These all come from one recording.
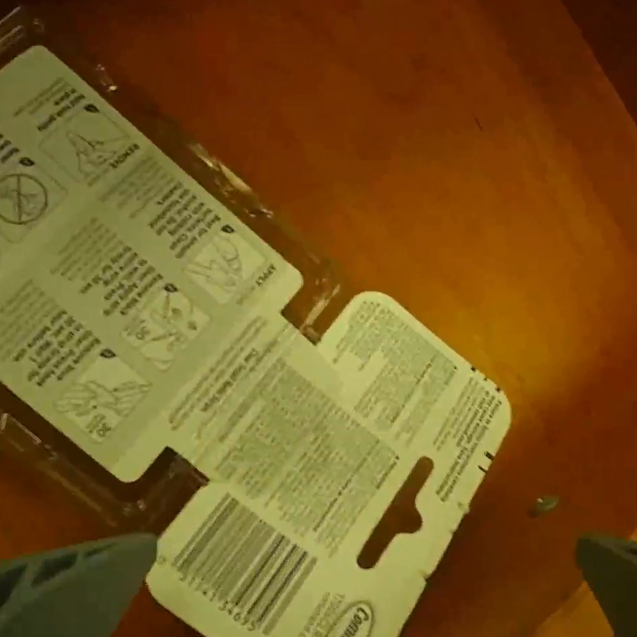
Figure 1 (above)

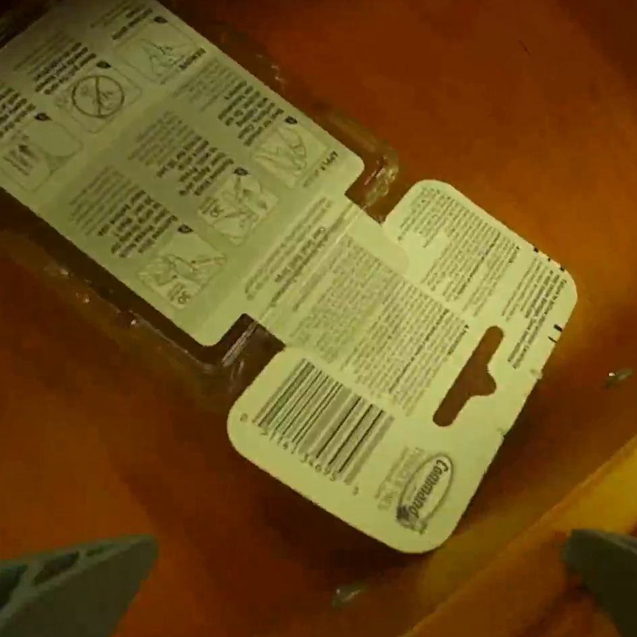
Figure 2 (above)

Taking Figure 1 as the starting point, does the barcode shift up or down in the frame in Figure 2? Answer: Up.
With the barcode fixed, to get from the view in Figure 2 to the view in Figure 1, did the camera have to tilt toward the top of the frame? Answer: Yes.
